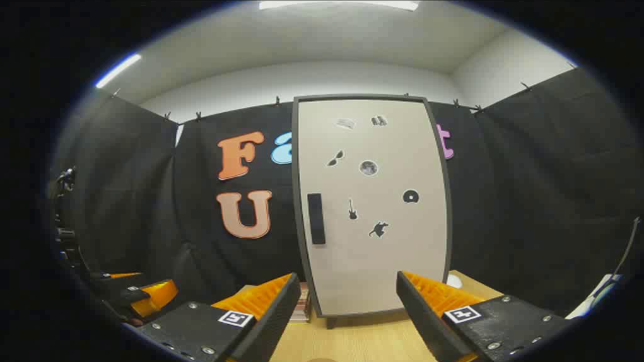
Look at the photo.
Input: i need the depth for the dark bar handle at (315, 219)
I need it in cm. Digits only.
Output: 44.7
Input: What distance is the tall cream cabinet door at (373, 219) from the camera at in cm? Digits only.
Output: 44.1
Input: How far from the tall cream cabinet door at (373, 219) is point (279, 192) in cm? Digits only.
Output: 71.0
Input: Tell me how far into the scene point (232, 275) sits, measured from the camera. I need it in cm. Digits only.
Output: 97.2
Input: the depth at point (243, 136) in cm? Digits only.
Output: 101.6
